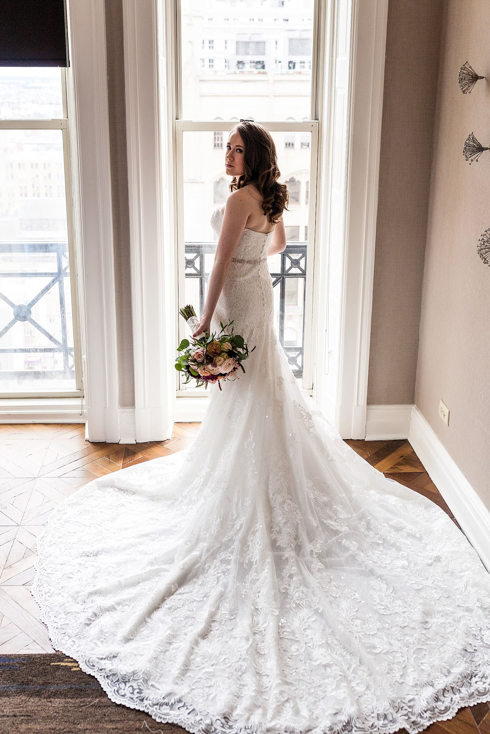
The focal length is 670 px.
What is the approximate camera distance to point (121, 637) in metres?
2.36

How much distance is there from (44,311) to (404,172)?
253 cm

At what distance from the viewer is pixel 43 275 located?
14.9 feet

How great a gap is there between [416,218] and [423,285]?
40 cm

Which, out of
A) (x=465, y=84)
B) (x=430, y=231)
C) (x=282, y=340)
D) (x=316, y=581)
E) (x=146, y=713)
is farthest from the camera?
(x=282, y=340)

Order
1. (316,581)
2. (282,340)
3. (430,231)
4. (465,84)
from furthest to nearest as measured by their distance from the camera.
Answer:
(282,340)
(430,231)
(465,84)
(316,581)

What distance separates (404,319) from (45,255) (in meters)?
2.40

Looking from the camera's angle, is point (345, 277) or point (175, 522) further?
point (345, 277)

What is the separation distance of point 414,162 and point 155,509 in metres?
2.44

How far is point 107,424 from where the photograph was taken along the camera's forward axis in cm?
418

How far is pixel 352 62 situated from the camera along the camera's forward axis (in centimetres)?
372

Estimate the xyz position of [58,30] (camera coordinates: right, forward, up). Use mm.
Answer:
(-1085, 3869, 1957)

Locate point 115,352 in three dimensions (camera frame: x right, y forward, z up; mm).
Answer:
(-782, 4039, 88)

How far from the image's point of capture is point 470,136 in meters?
3.06

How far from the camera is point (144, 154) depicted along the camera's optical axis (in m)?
3.79

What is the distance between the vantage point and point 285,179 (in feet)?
14.4

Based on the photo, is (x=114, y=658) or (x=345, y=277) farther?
(x=345, y=277)

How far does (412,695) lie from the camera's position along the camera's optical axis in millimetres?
2131

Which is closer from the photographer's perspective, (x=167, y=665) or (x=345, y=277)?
(x=167, y=665)

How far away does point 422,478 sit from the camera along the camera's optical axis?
3.72 metres

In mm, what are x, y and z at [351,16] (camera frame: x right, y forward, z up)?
(590, 3686, 1937)

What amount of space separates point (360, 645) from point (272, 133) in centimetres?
318

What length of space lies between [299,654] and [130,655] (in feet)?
1.90
